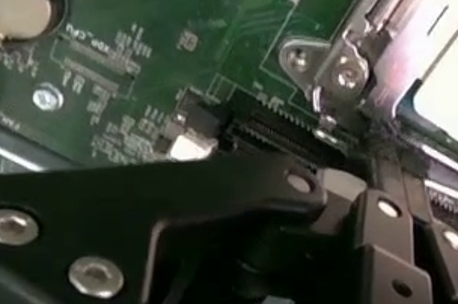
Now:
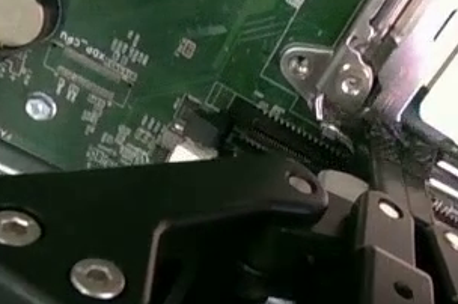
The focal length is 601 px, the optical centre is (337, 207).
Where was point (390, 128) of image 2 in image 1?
[388, 124]
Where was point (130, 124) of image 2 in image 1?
[134, 114]
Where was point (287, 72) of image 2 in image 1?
[285, 65]
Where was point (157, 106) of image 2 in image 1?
[160, 97]
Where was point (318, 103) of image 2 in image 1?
[316, 95]
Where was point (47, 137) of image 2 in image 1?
[54, 127]
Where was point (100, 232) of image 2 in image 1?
on the gripper
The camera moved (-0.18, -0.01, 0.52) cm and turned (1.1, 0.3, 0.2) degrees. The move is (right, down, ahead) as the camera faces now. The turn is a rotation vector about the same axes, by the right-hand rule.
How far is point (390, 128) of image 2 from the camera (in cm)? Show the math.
Match in image 1: (388, 124)
Lens distortion: small
Corrected for the turn = (388, 124) rotated by (-1.1, -0.3, -0.2) degrees = (384, 136)
Disparity in y = 136 − 128 = 8 px, too small to triangulate
Depth ≈ 14.7 cm
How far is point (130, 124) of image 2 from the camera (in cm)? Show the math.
Match in image 1: (134, 114)
Lens distortion: small
Corrected for the turn = (134, 114) rotated by (-1.1, -0.3, -0.2) degrees = (131, 126)
Disparity in y = 126 − 124 = 2 px, too small to triangulate
Depth ≈ 15.8 cm
